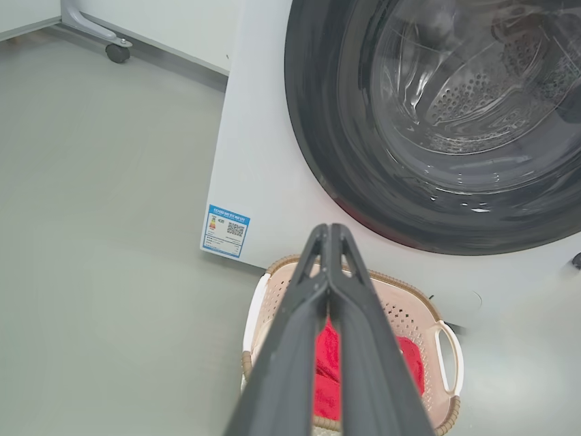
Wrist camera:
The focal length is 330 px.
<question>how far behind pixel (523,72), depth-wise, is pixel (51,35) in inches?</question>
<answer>28.0 in</answer>
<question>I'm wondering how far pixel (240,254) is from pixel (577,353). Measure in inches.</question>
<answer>34.4 in</answer>
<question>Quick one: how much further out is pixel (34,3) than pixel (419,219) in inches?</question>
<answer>20.0 in</answer>
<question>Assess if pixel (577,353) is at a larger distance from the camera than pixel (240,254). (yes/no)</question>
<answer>Yes</answer>
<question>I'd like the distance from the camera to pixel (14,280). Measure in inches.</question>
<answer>20.7 in</answer>
